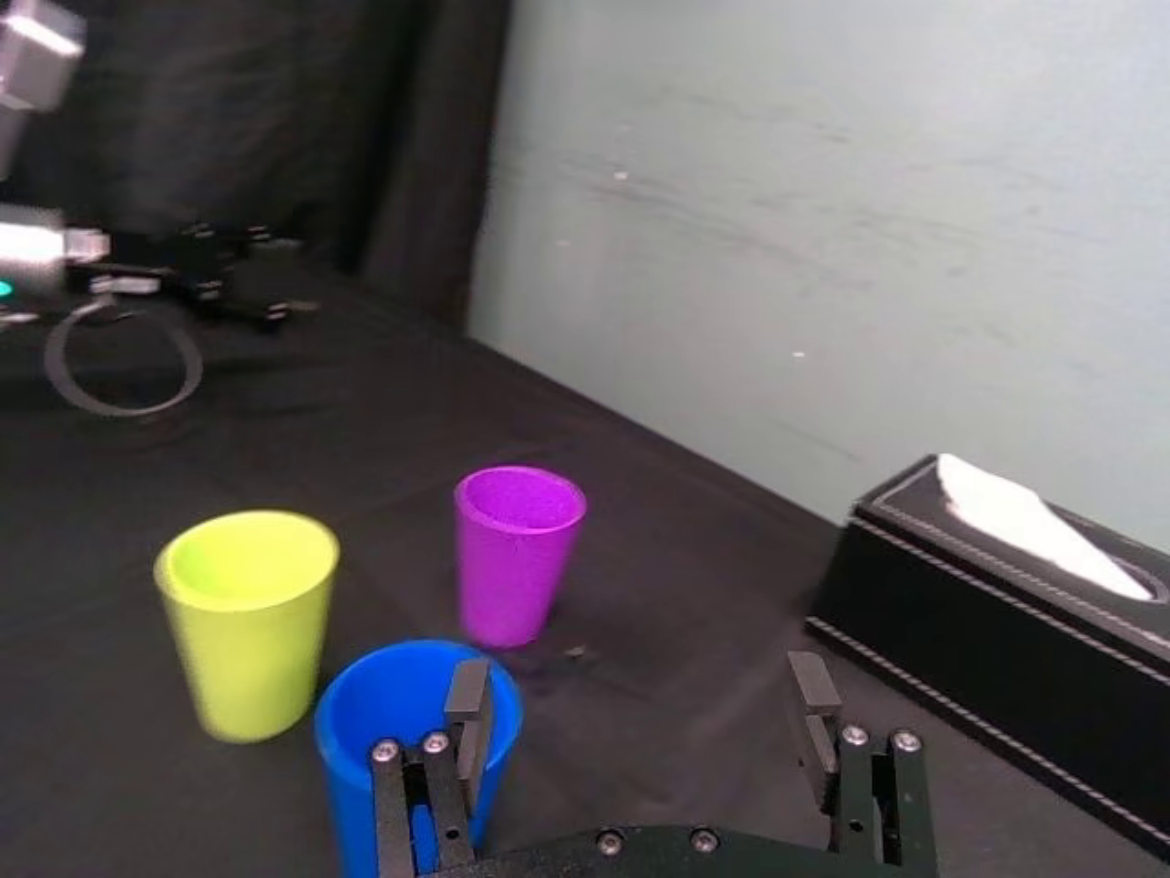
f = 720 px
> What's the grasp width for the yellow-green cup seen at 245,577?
Something like 2.3 in.
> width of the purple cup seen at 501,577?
It measures about 2.2 in.
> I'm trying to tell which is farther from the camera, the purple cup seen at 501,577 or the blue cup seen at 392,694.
The purple cup, I'd say.
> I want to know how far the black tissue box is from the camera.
Estimated at 13.7 in.
